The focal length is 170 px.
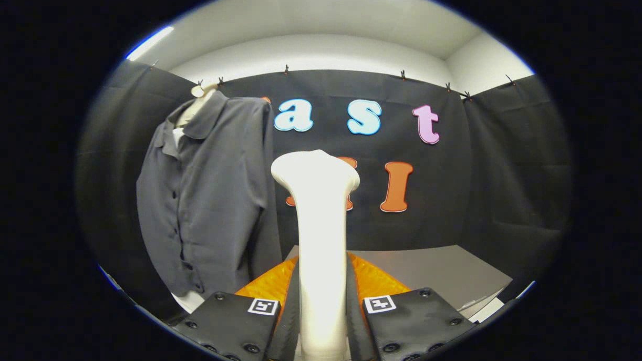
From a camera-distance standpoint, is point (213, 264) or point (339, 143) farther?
point (339, 143)

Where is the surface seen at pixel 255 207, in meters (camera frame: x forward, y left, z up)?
(0.272, 0.111, -0.051)

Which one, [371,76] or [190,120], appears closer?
[190,120]

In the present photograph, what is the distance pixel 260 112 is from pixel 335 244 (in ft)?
1.032

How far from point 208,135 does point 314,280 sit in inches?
14.19

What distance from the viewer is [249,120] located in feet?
0.975

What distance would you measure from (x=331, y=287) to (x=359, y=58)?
5.634 ft

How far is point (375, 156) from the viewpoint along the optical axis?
3.181 feet

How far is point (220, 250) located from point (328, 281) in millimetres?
265

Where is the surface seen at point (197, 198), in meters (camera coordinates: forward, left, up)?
(0.286, 0.253, -0.040)

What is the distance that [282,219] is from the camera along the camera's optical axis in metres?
1.048

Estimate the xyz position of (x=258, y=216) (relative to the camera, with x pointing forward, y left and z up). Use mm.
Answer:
(282, 109, -72)

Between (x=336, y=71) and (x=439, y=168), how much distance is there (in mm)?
1046

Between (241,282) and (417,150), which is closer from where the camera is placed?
(241,282)

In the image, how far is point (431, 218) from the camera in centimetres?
93.4

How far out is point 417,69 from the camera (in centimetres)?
111.3

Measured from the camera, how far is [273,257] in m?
0.306

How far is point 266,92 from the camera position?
1035 mm

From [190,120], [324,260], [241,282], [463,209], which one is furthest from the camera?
[463,209]

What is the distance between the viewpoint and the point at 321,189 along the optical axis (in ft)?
0.467

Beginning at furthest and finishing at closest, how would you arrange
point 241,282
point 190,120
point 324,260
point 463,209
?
point 463,209
point 190,120
point 241,282
point 324,260

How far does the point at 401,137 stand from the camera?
0.949 meters

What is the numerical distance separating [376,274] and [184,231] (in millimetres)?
394
